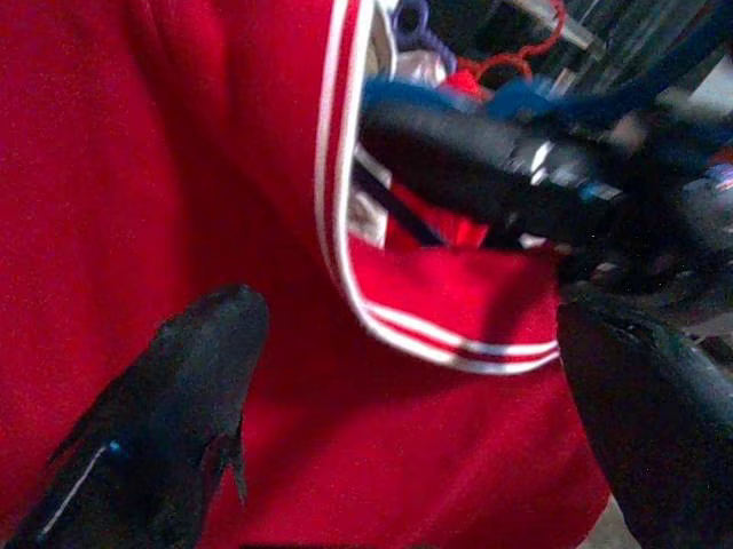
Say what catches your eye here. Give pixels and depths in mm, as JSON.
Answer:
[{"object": "white-striped collar", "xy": [441, 332], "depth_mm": 152}]

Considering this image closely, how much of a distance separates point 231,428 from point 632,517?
2.71 inches

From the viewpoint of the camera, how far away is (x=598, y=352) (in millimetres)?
85

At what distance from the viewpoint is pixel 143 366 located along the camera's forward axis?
0.067 meters

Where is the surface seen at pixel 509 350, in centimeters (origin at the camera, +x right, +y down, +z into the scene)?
(4.8, 2.6, 16.2)

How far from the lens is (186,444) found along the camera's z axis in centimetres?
6.6

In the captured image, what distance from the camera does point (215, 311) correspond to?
0.081m

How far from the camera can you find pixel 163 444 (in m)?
0.061

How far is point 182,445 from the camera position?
0.213 feet

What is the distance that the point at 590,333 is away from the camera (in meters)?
0.089

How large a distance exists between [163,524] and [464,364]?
0.110 m

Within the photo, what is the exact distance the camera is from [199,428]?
2.73 inches

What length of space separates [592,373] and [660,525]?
0.027 m

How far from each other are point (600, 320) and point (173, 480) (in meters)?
0.076

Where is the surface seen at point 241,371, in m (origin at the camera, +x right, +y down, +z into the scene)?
(-0.025, 0.018, 0.088)
